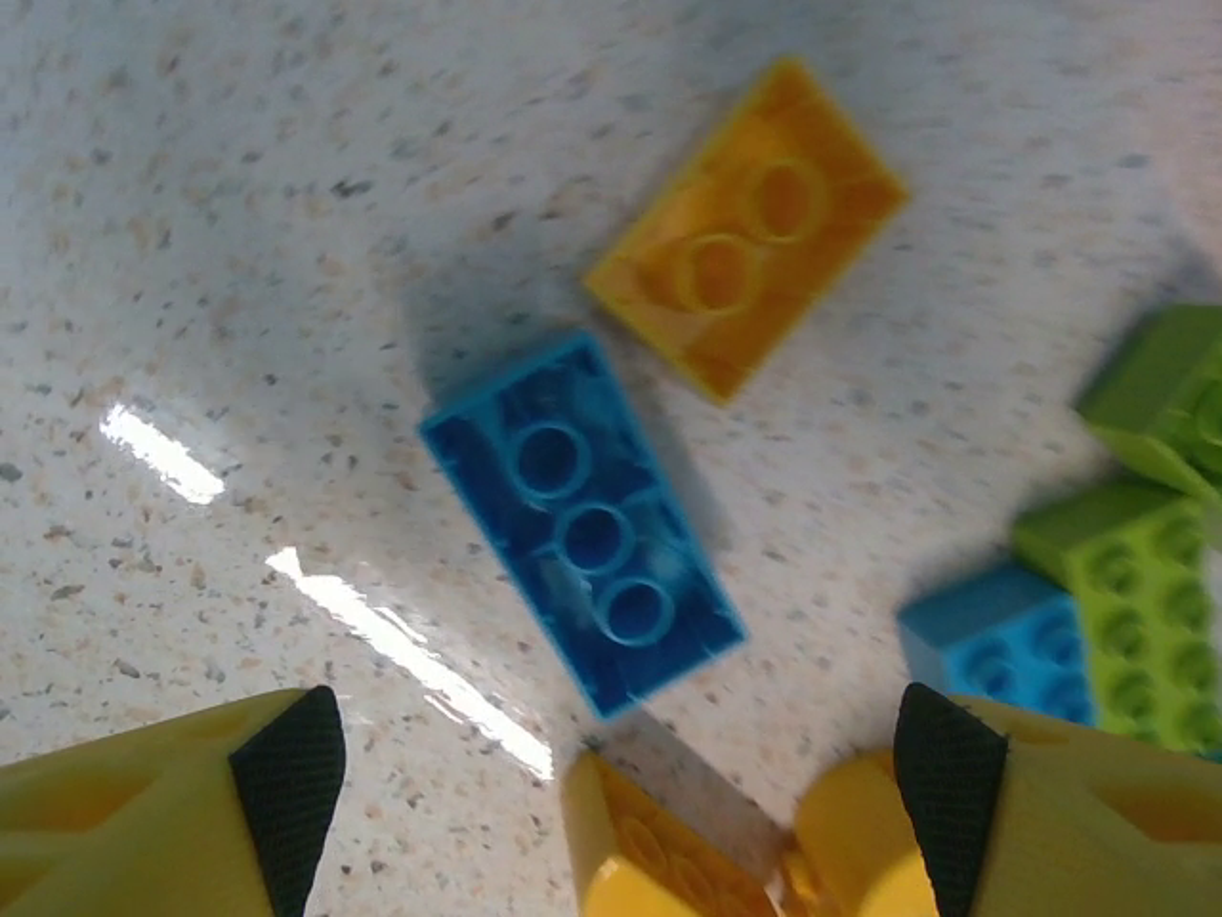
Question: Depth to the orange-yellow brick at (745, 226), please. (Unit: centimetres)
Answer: 12.2 centimetres

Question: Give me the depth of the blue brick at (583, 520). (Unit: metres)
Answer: 0.130 metres

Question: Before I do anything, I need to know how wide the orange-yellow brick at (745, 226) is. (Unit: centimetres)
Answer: 3.1 centimetres

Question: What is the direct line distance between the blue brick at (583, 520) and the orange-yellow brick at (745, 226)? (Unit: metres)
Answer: 0.056 metres

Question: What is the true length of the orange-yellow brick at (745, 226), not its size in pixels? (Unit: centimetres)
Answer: 4.8 centimetres

